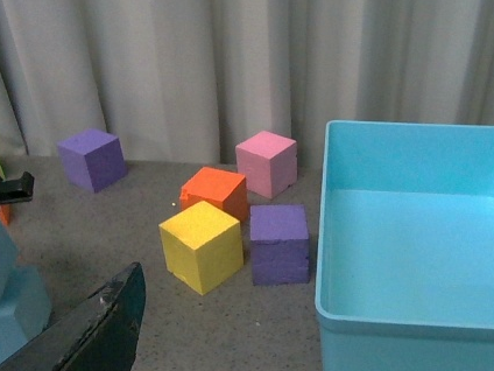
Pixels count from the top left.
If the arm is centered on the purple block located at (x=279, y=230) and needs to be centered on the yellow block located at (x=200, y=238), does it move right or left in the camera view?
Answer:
left
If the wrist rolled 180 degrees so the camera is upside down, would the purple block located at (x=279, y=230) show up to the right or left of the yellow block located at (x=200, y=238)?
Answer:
left
